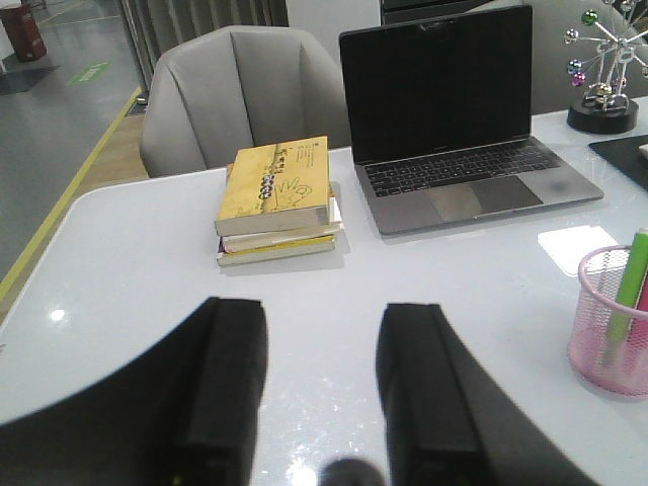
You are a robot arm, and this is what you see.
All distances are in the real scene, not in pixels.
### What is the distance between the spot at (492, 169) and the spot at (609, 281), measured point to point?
roughly 13.1 in

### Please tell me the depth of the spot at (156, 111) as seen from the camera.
roughly 40.7 in

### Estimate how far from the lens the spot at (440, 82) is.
roughly 30.7 in

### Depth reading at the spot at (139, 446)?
roughly 2.6 in

